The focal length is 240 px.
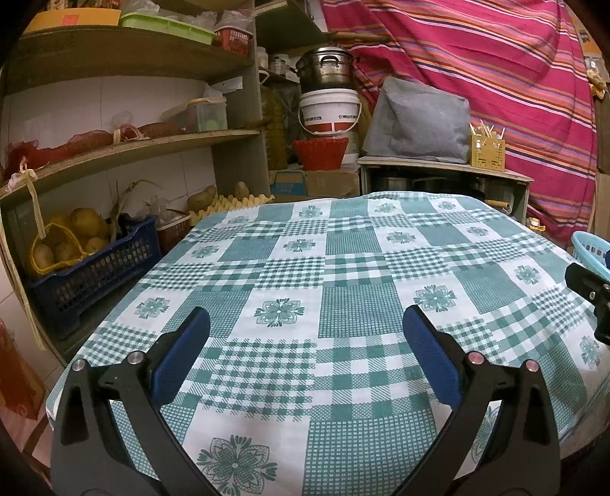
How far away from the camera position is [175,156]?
735 millimetres

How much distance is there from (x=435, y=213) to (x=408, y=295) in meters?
0.302

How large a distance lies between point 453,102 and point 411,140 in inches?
10.65

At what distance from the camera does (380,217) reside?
0.444 m

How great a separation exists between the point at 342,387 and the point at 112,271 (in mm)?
473

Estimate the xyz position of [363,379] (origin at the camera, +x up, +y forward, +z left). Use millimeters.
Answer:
(-96, 143, -41)

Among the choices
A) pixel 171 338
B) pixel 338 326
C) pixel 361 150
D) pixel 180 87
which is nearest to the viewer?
pixel 171 338

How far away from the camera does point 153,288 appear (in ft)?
0.890

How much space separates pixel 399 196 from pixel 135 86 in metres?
0.869

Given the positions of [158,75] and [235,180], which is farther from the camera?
[235,180]

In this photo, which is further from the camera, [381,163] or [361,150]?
[361,150]

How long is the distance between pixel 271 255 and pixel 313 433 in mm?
254

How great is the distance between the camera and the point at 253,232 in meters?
0.425

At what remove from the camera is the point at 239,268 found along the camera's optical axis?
12.23 inches

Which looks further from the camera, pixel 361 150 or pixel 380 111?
pixel 361 150

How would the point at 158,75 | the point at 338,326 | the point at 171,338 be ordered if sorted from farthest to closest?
1. the point at 158,75
2. the point at 338,326
3. the point at 171,338

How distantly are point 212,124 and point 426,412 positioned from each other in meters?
0.825

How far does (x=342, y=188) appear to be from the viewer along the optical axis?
0.801m

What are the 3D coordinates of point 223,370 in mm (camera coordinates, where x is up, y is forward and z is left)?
(-100, 157, 64)

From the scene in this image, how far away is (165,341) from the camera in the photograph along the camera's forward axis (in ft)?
0.244

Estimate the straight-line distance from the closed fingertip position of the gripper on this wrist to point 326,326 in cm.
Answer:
8.1

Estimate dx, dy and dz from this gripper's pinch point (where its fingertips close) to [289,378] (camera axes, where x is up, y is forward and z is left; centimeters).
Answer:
(-6.3, 2.0, 1.1)

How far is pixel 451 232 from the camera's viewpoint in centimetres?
34.7

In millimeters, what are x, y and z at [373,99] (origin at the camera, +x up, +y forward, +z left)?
(783, 1072, -370)

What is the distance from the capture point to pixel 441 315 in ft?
0.614

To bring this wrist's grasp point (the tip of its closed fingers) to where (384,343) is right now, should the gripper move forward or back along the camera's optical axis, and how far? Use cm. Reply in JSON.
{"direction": "forward", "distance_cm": 4.1}

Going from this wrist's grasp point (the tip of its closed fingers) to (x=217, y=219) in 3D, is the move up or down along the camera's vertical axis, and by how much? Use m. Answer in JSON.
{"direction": "up", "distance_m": 0.088}
